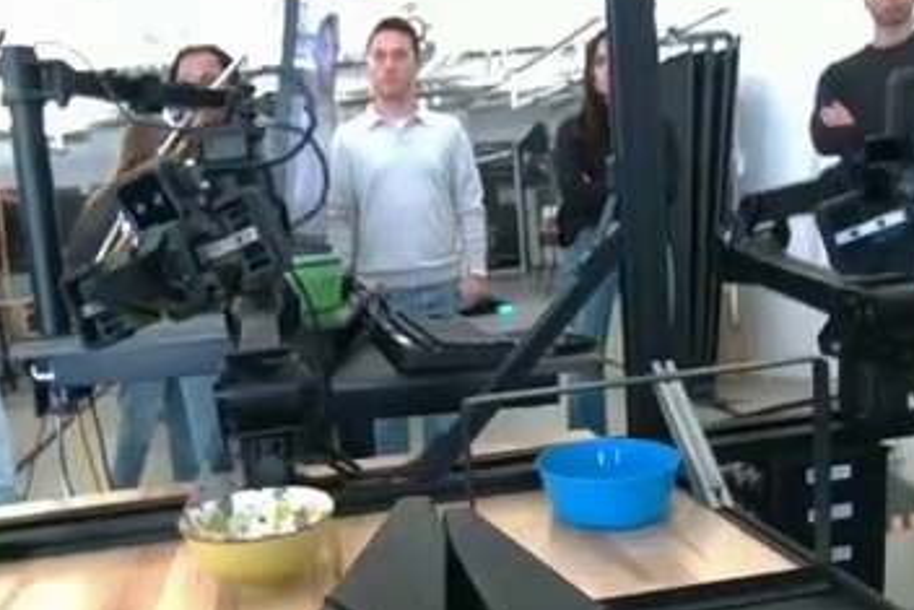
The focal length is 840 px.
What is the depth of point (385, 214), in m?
2.491
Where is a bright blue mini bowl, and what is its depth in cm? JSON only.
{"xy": [616, 494], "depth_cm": 78.2}
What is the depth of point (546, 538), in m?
0.787
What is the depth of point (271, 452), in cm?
84.3
